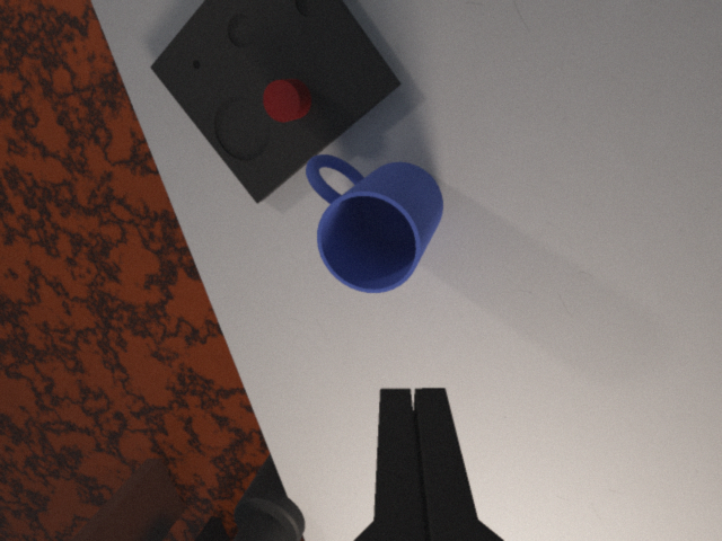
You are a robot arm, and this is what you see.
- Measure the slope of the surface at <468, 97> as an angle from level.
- 0 degrees
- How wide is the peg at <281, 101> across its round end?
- 1.2 inches
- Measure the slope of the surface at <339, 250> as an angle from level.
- 90 degrees
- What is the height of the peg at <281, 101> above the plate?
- 0.9 inches
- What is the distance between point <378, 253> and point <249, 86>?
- 6.8 inches
